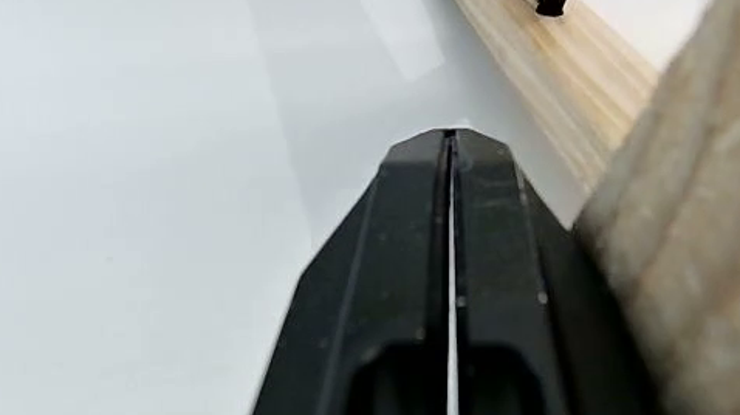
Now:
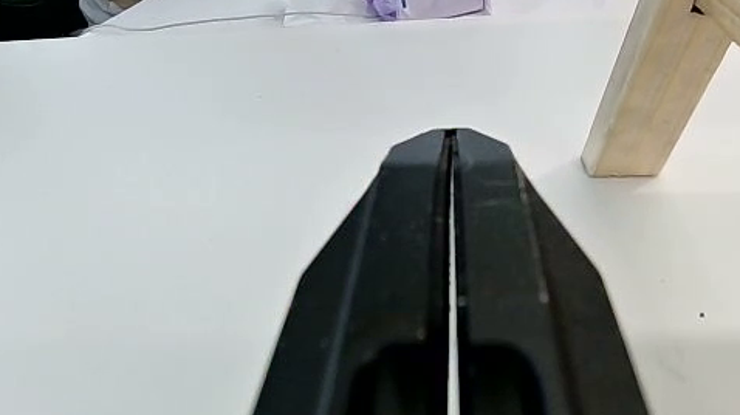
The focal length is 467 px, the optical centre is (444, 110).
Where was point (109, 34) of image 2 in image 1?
out of view
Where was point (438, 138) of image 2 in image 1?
on the gripper
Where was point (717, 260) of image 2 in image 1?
[535, 156]
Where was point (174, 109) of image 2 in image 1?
out of view
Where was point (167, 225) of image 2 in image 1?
out of view
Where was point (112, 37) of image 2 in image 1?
out of view
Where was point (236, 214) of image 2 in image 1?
out of view
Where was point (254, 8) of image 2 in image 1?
out of view
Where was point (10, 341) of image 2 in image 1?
out of view
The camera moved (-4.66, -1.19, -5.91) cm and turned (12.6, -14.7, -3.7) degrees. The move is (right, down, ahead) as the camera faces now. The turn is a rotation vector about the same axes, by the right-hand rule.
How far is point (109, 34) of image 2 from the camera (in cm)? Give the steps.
Same point in image 1: out of view, so can't triangulate
Depth by eye ≈ 48.2 cm
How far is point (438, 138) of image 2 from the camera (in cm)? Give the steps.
Same point in image 1: it moves with the camera, so can't triangulate
Depth by eye ≈ 9.1 cm
